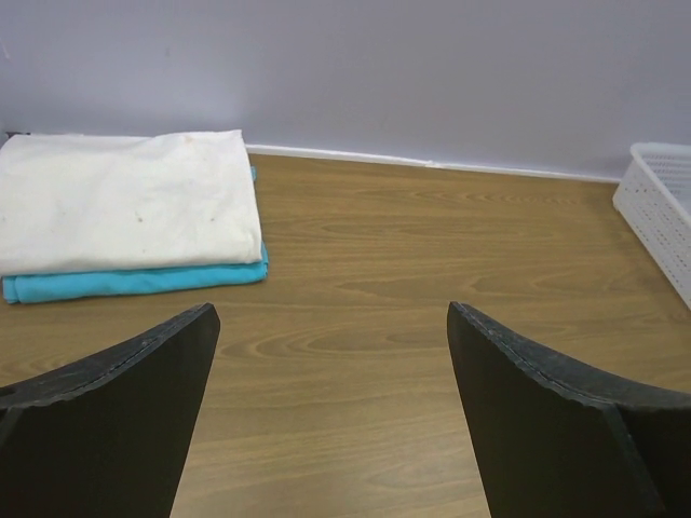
range delta pixel x=428, y=127 minus pixel x=46, y=452 - 23.8 inches
pixel x=46, y=452 distance from pixel x=228, y=243 - 16.3 inches
line length pixel x=534, y=275 to pixel x=481, y=160 - 9.5 inches
3D distance between pixel x=346, y=325 and pixel x=126, y=53 - 16.4 inches
shallower of pixel x=534, y=275 and pixel x=346, y=325 - Pixel x=346, y=325
